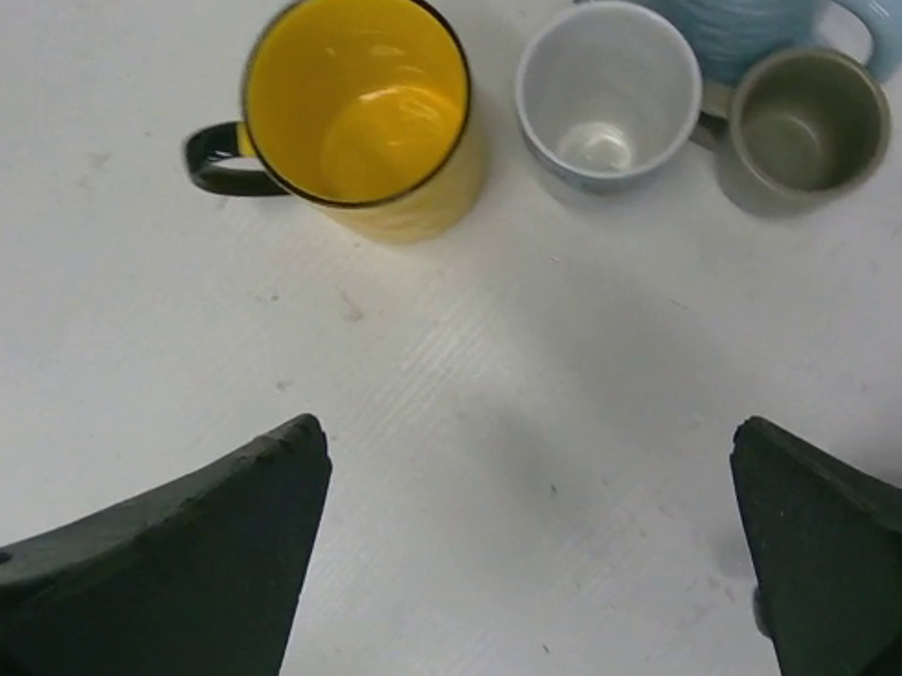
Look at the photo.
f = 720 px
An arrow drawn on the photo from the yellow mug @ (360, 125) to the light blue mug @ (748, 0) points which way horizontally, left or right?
right

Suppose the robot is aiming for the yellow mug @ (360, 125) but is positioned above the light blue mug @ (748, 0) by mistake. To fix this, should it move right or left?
left

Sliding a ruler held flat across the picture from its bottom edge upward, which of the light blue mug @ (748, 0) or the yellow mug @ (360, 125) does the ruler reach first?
the yellow mug

